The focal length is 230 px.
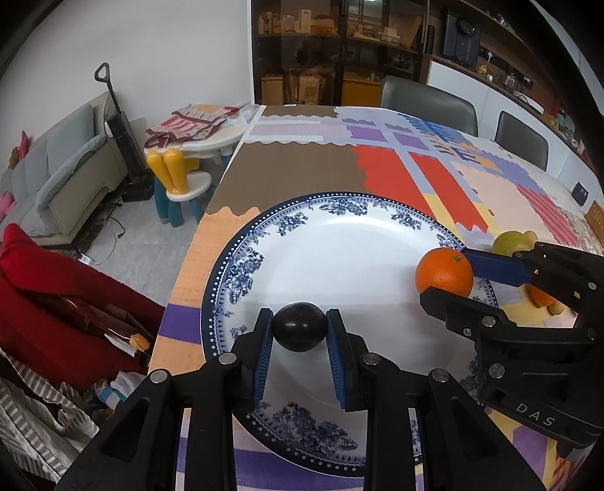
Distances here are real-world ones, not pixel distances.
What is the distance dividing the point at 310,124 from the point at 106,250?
1.479m

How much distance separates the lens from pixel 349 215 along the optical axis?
0.198m

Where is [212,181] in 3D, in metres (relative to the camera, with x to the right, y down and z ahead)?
(-0.487, -0.423, 1.189)

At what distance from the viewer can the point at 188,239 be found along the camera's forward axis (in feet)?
3.863

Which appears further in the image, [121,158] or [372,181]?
[121,158]

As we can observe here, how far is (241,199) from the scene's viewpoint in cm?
22.2

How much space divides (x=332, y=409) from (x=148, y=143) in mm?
1312

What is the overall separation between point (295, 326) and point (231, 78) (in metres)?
1.532

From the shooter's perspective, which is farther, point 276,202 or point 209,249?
point 276,202

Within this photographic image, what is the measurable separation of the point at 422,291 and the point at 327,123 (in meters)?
0.377

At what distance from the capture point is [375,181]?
0.252 meters

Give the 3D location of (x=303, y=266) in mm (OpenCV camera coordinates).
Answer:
(3, 7, 167)

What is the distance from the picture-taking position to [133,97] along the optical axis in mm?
1026

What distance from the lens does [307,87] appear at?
0.983 meters

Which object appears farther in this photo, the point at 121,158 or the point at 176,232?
the point at 121,158

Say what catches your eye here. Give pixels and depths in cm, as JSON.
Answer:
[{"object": "dark plum", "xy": [299, 326], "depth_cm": 10.5}, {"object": "plate", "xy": [241, 264], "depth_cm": 15.7}]

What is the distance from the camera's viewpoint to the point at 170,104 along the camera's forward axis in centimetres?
114.2

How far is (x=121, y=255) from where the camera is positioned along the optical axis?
1096 mm
